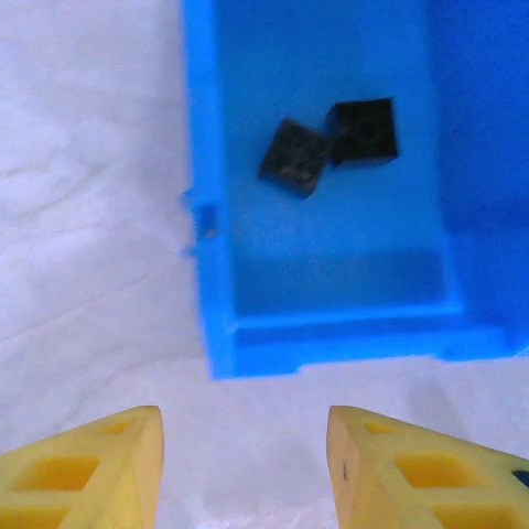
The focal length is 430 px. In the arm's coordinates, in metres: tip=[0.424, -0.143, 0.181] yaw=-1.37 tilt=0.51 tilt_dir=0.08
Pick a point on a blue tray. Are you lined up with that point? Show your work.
Blue tray: at (456, 250)
Where the gripper would land: (229, 364)
Gap right in the image ≈ 0.136 m
Gap up in the image ≈ 0.050 m
Image right, in the arm's axes = (cos(yaw), sin(yaw)) = (cos(-1.37), sin(-1.37)) = (0.199, -0.980)
Image up, in the arm's axes = (-sin(yaw), cos(yaw)) = (0.980, 0.199)
Move = gap right * image right + gap up * image up = 0.136 * (0.199, -0.980) + 0.050 * (0.980, 0.199) = (0.076, -0.123) m
New position = tip + move = (0.424, -0.143) + (0.076, -0.123) = (0.500, -0.266) m
Length of the move = sqrt(0.076^2 + (-0.123)^2) = 0.145 m
Lined up (within 0.02 m)? 0.145 >= 0.02, so no
